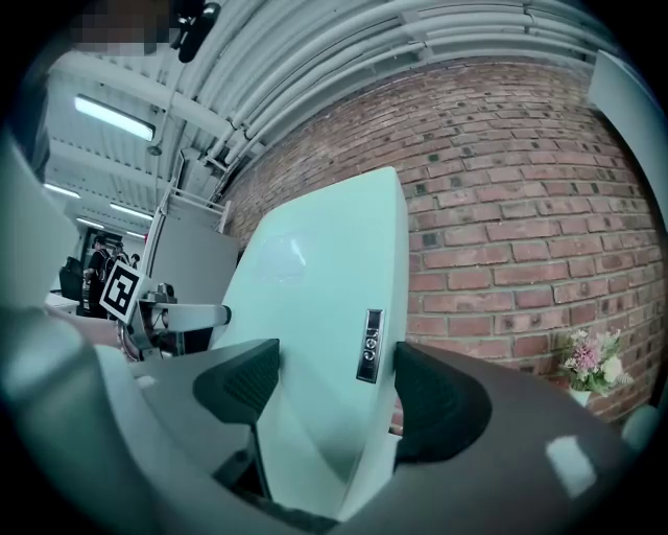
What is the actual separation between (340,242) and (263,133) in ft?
5.267

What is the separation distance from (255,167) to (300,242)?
179.7cm

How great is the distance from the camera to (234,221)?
1.325 m

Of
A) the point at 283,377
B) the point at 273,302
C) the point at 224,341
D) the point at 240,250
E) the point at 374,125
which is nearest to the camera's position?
the point at 283,377

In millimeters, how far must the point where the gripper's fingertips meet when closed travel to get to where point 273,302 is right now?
49

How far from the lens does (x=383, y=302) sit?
80 millimetres

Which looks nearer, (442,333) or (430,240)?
(442,333)

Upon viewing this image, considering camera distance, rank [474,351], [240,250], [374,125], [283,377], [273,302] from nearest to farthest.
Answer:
[283,377], [273,302], [474,351], [374,125], [240,250]

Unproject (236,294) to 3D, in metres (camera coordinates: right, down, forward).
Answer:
(-0.105, 0.031, 0.146)

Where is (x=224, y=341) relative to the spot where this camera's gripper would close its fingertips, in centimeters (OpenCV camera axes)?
(-11.4, 3.0, 3.2)

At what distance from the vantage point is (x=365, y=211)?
0.356 ft

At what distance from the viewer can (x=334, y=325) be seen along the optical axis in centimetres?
8.7

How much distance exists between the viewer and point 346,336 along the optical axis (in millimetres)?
80

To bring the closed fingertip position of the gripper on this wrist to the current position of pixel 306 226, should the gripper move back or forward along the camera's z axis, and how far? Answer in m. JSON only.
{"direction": "forward", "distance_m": 0.021}

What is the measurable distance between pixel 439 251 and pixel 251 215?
123.8cm

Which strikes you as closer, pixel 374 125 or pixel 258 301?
pixel 258 301

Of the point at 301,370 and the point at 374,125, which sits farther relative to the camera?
the point at 374,125

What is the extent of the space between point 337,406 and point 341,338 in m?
0.036

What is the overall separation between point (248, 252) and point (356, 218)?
12.4 centimetres

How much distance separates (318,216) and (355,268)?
56 mm

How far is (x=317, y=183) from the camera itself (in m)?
0.723

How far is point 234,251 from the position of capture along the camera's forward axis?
919mm

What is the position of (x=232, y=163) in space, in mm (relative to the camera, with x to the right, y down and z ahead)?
(-1156, -1107, 1369)

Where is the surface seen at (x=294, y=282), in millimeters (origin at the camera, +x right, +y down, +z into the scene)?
(-31, 13, 114)

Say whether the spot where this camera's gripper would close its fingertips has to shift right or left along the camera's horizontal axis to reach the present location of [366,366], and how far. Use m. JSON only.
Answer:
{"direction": "right", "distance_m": 0.021}

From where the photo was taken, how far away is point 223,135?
3.362 feet

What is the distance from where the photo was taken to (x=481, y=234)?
32.5 cm
